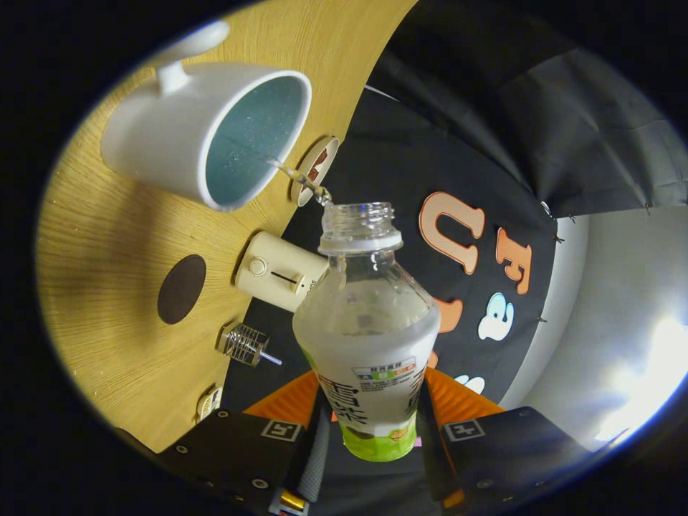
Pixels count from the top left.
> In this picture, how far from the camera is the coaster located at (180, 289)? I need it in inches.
8.6 in
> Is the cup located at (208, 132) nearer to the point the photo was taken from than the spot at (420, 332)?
yes
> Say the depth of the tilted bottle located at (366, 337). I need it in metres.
0.075 m
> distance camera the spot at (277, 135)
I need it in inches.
4.0 in
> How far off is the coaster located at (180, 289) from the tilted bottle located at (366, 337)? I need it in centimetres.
24.4 cm
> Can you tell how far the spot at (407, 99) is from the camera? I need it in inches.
26.7 in
